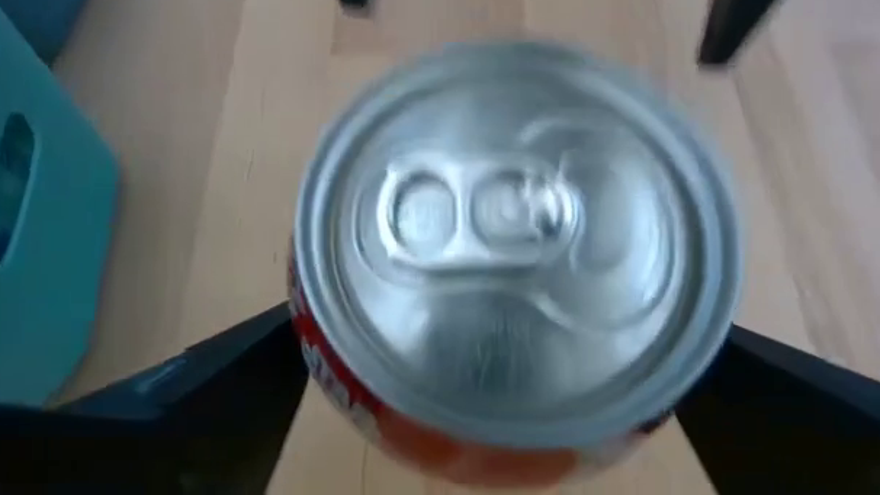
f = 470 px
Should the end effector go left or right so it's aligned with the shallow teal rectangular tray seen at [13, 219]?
Left.
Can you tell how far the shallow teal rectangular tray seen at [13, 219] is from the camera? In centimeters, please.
13 cm.
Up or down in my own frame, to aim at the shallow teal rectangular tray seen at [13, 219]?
Up.
